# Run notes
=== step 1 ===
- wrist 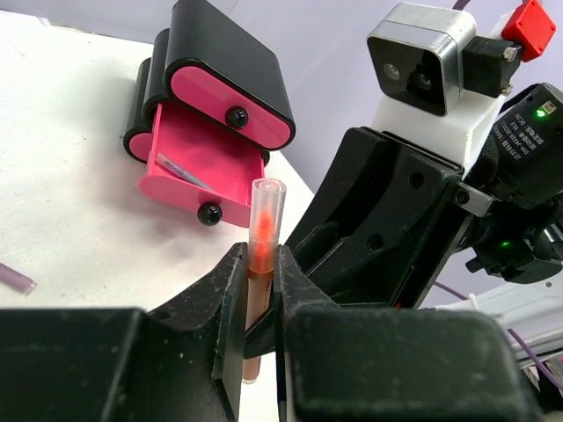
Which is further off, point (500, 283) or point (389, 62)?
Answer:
point (500, 283)
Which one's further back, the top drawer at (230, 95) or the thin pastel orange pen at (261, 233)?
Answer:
the top drawer
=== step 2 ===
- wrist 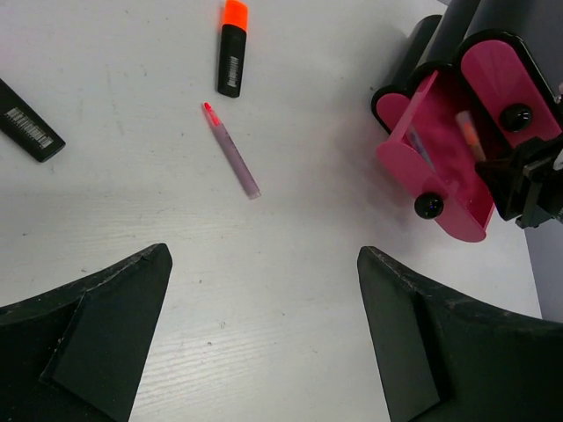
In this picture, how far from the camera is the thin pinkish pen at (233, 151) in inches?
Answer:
13.5 in
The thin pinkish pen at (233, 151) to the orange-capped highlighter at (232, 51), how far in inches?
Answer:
4.1 in
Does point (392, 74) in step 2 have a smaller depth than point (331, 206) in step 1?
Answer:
nope
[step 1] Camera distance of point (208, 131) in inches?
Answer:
20.3 in
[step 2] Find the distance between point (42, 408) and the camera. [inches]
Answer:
2.9 in
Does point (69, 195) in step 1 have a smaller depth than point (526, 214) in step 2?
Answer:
nope
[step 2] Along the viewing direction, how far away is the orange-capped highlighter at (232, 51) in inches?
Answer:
13.8 in
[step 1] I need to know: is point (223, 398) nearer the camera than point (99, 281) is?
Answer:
yep
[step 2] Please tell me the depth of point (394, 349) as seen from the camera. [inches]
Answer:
4.1 in
